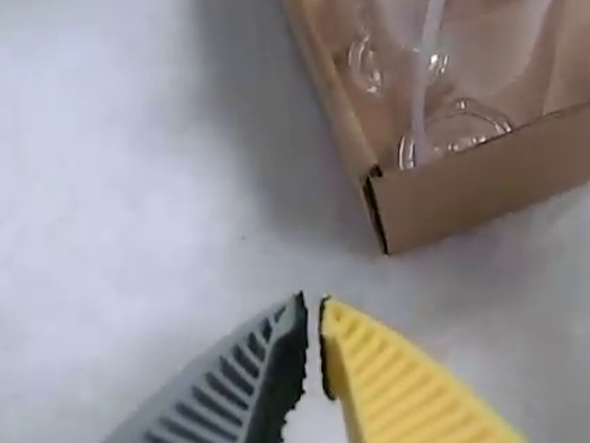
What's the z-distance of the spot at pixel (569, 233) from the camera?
18.3 centimeters

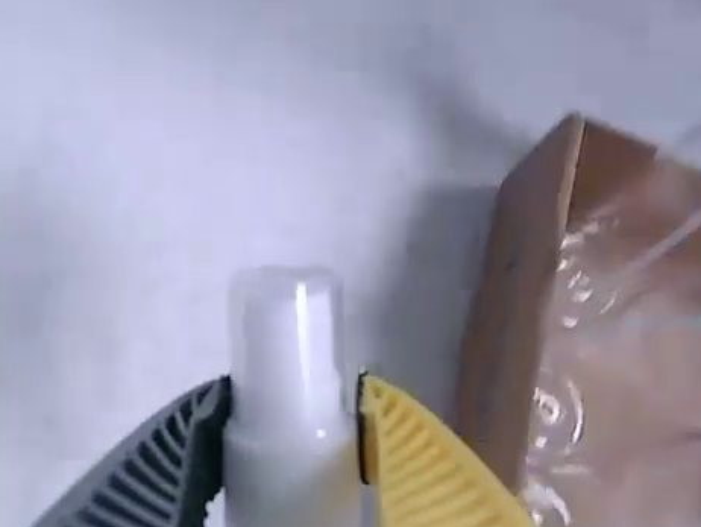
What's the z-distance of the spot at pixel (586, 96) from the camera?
29.4 centimeters

